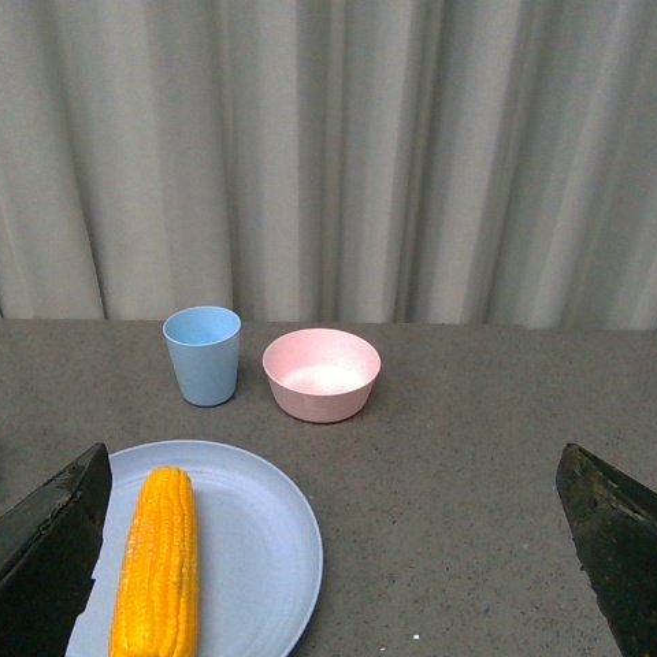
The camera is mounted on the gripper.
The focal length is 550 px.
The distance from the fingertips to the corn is 28.8 cm.
